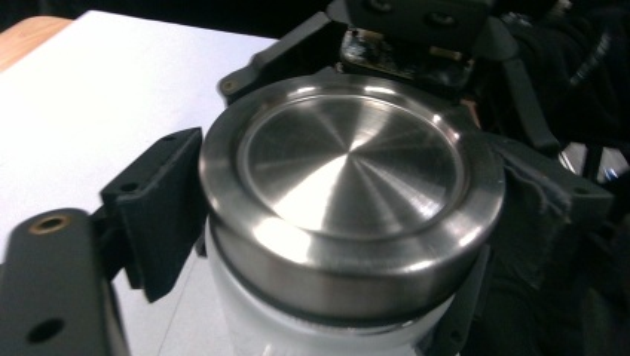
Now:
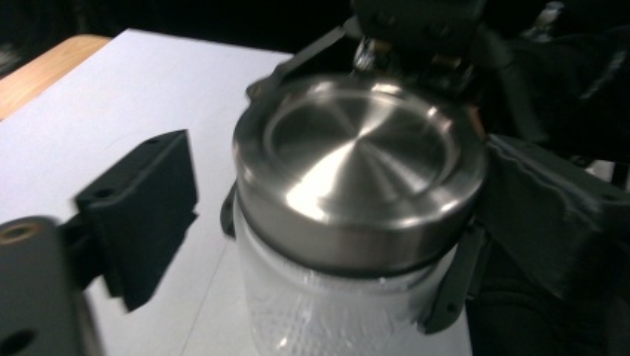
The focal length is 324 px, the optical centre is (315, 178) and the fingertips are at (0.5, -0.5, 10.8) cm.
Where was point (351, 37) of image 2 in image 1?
[337, 24]
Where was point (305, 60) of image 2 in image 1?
[285, 49]
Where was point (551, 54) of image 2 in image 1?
[542, 39]
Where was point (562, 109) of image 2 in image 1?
[551, 96]
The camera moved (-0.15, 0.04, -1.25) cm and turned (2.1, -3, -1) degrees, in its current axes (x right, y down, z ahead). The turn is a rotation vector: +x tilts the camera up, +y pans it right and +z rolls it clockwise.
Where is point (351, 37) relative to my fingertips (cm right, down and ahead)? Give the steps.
Match in image 1: (337, 24)
Lens distortion: too large to triangulate
Depth ≈ 14.3 cm
Right of the camera = (x − centre x) × depth / focal length = (351 − 315) × 14.3 / 324 = 1.6 cm
Down from the camera = (y − centre y) × depth / focal length = (37 − 178) × 14.3 / 324 = -6.2 cm
From the fingertips = (right, down, depth) − fingertips = (1.6, -6.2, 14.3) − (0.5, -0.5, 10.8) = (1.1, -5.7, 3.5) cm
Would closing now pinch that exact spot? no
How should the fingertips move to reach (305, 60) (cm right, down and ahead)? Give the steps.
Match in image 1: (285, 49)
Lens distortion: small
Without the rotation = (285, 49) rotated by (-2.1, 3, 1) degrees = (304, 63)
Shift in y = 63 − 60 = 3 px, too small to triangulate
Depth ≈ 14.5 cm
Right of the camera = (x − centre x) × depth / focal length = (305 − 315) × 14.5 / 324 = -0.4 cm
Down from the camera = (y − centre y) × depth / focal length = (60 − 178) × 14.5 / 324 = -5.3 cm
From the fingertips = (right, down, depth) − fingertips = (-0.4, -5.3, 14.5) − (0.5, -0.5, 10.8) = (-0.9, -4.8, 3.7) cm
Would closing now pinch that exact spot? no
